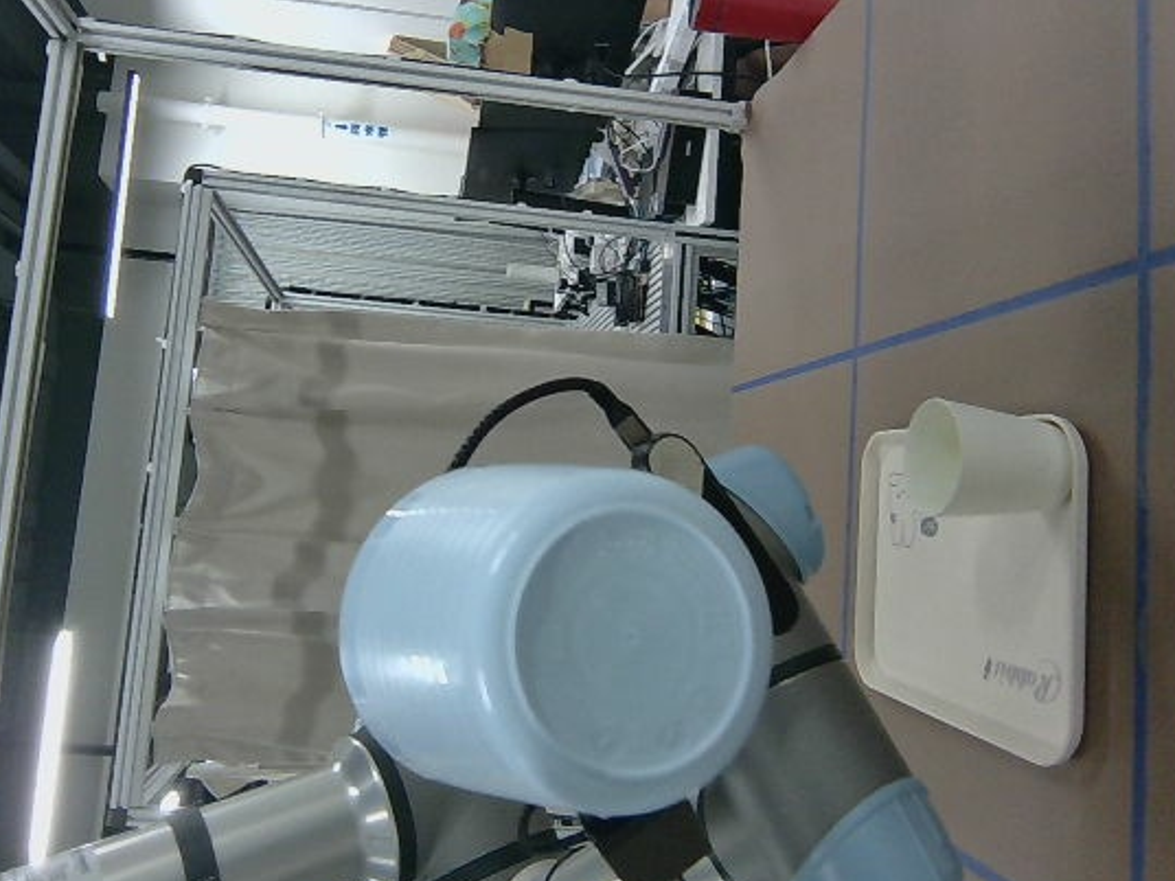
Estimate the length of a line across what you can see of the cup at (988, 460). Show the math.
True size ≈ 6.4 cm
Edges: (988, 410), (988, 511)
Size in the image = 511 − 410 = 101 px
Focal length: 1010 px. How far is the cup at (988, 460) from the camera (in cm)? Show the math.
Depth = focal length × true size ÷ size in the image = 1010 × 6.4 ÷ 101 = 64.0 cm
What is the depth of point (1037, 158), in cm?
71.3
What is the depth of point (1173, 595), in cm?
54.9
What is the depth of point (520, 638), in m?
0.304
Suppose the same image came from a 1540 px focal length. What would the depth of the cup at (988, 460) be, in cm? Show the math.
Depth = focal length × true size ÷ size in the image = 1540 × 6.4 ÷ 101 = 97.6 cm
